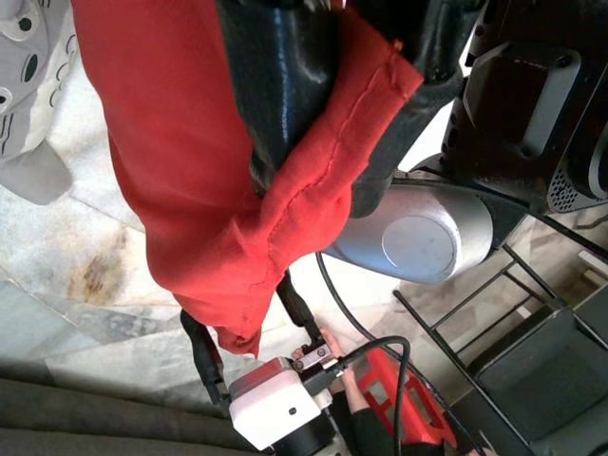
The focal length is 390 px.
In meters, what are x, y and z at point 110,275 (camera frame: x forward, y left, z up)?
(1.030, 0.516, -0.136)

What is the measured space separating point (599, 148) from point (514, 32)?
8.5 centimetres

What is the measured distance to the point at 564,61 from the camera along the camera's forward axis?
0.665ft

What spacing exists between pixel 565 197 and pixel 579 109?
0.196 feet

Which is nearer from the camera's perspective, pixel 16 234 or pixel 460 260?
pixel 460 260

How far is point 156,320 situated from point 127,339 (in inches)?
4.03

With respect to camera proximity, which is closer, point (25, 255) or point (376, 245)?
point (376, 245)

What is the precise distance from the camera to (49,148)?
0.78 m

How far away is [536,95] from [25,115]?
716mm

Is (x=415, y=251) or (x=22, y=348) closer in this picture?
(x=415, y=251)

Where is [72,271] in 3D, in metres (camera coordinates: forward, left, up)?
(0.973, 0.584, -0.119)

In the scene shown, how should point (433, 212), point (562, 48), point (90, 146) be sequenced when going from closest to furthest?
point (562, 48)
point (433, 212)
point (90, 146)

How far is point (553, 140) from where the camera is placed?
0.22 m

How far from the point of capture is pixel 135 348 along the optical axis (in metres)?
1.21

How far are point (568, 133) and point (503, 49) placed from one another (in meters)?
0.06

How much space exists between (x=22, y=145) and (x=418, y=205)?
698 mm

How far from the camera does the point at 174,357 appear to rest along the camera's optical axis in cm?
131.7

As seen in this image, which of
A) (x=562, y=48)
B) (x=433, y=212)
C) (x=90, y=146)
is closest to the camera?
(x=562, y=48)

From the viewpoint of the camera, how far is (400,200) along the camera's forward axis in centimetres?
30.4

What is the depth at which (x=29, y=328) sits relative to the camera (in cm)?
100.4

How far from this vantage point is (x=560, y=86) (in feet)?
0.68

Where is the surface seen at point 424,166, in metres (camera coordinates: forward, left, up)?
(0.339, -0.106, 0.051)

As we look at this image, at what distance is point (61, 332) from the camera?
1.06 metres
